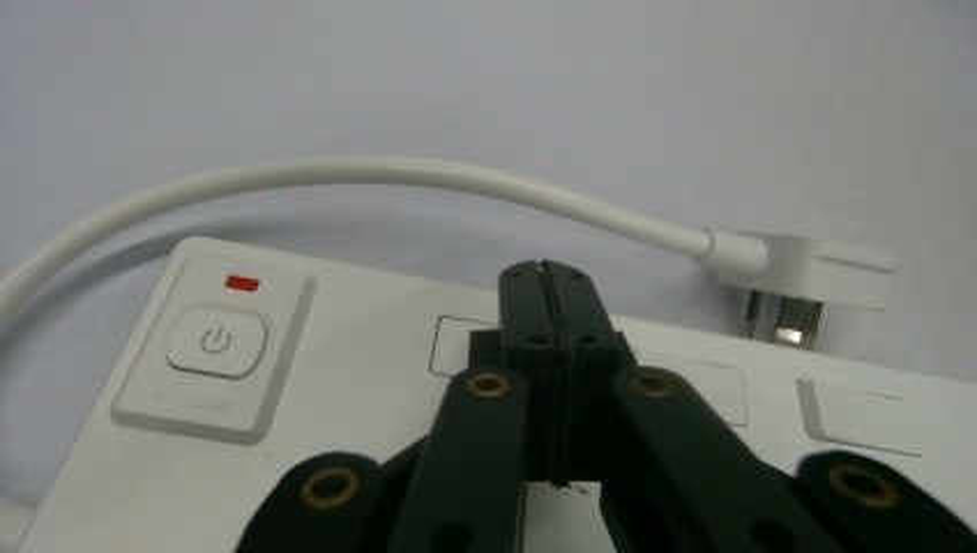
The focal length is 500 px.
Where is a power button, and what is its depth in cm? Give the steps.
Position in the image: (217, 339)
Opposite edges: (173, 335), (264, 348)
Size in the image = √((264 − 173)² + (348 − 335)²) = 92 px
True size ≈ 1.8 cm
Depth = focal length × true size / size in the image = 500 × 1.8 / 92 = 9.8 cm
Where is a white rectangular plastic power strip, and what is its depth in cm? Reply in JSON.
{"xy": [293, 353], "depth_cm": 10.5}
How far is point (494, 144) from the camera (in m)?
0.176
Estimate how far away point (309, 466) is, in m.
0.060
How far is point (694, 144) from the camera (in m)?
0.192
